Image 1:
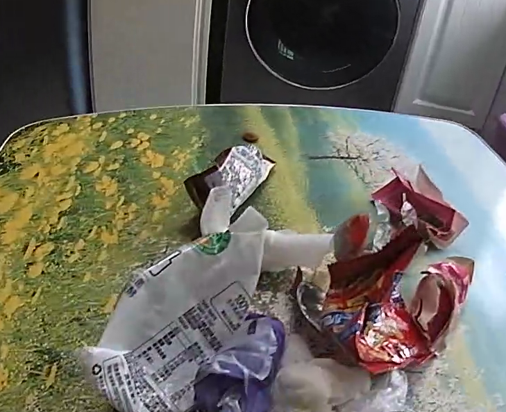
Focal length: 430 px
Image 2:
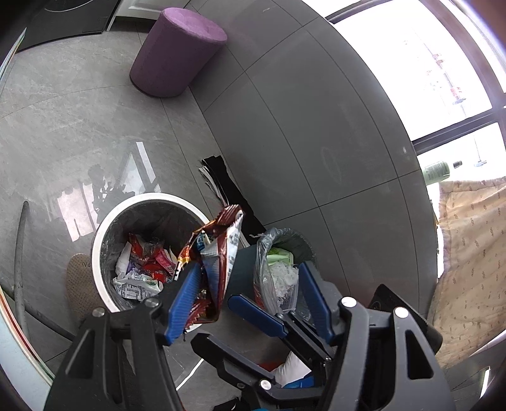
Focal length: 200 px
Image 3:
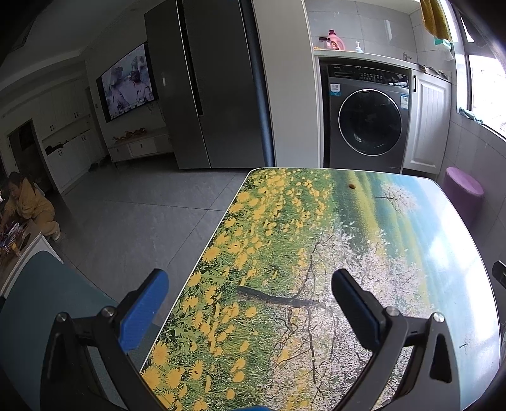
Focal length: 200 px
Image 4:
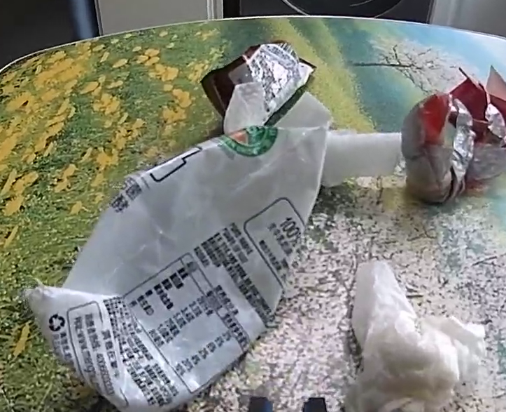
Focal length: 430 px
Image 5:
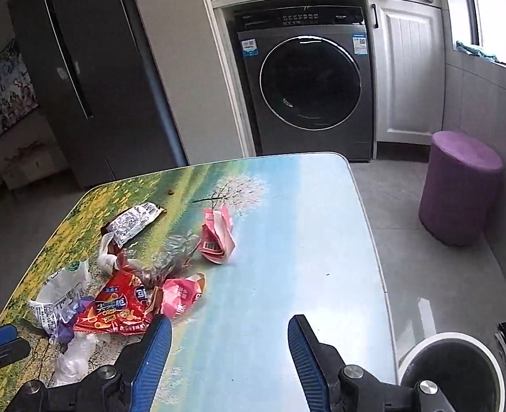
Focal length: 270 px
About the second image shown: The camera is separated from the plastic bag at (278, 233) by 488 mm.
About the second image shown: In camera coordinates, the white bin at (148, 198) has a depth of 298 mm.
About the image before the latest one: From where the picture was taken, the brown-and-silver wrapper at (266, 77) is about 235 mm away.
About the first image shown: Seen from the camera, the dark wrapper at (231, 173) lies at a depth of 306 mm.
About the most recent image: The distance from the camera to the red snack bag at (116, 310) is 233 mm.
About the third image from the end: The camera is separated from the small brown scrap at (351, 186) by 415 mm.
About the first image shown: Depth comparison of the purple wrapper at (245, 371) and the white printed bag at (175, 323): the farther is the white printed bag.
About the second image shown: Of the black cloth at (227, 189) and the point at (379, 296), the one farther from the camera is the black cloth at (227, 189).
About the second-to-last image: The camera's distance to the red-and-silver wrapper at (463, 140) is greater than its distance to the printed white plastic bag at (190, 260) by 58 mm.
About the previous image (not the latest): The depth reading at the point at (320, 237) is 183 mm.
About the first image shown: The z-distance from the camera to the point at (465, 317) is 252 mm.
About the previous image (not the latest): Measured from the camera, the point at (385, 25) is 407 mm away.
